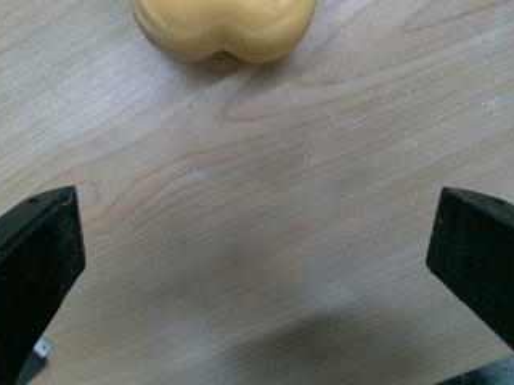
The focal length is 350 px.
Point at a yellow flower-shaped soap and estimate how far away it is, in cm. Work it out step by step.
Pixel: (224, 28)
Endpoints: (143, 32), (305, 32)
Span in pixels = 305 - 143 = 162 px
True span ≈ 4.4 cm
Depth = focal length * true span / span in pixels = 350 * 4.4 / 162 = 9.5 cm
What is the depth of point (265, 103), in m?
0.121
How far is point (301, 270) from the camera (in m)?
0.129
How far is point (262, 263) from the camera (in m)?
0.130
